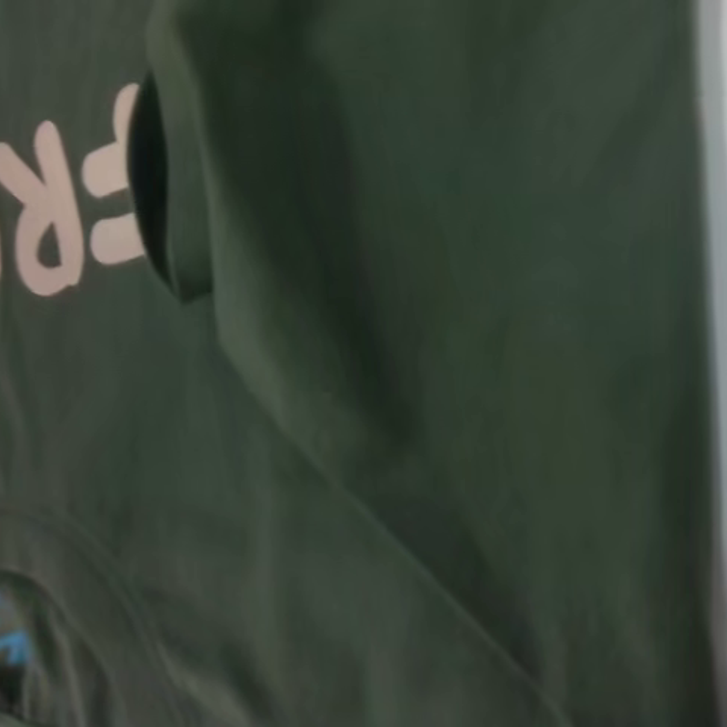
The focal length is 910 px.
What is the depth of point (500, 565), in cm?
20.5
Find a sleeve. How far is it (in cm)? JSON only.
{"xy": [429, 205], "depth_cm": 21.0}
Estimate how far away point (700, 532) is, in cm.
18.8
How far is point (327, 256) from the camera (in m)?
0.212
